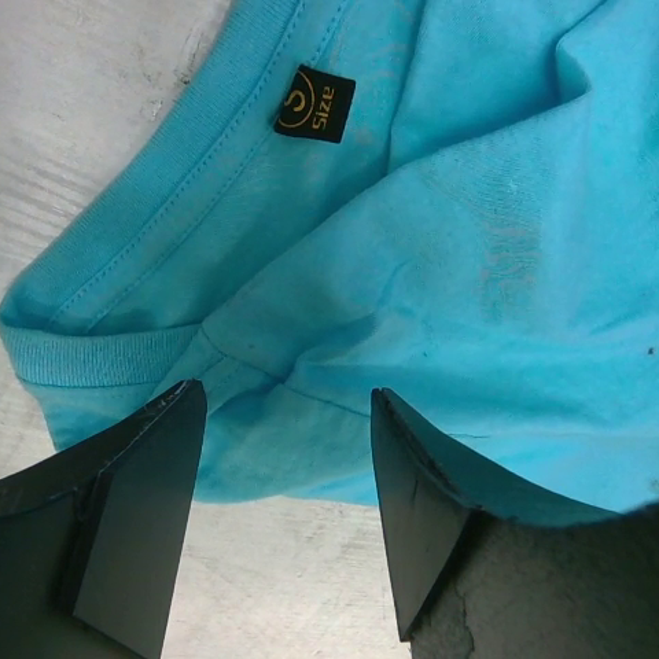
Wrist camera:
gripper axis vs the size tag at (313, 113): inside 2.4 centimeters? Format: JSON
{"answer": false}
does the turquoise t-shirt at (512, 250) fall within 13 centimeters of gripper tips
Format: JSON
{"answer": true}
